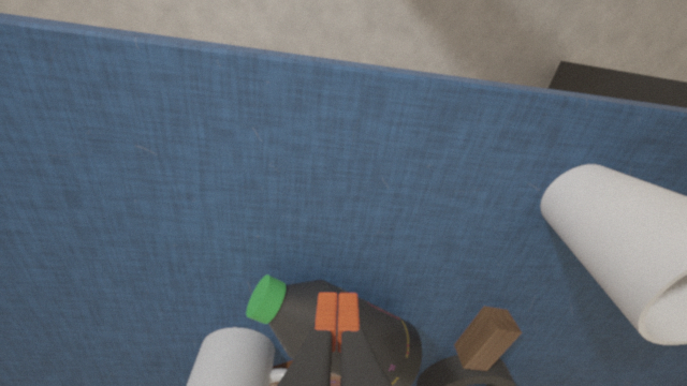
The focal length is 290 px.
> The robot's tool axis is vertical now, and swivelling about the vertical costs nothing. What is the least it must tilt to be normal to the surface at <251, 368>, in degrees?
90
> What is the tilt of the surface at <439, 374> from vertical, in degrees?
0
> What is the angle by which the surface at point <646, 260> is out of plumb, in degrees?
7
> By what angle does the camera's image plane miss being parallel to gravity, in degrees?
59
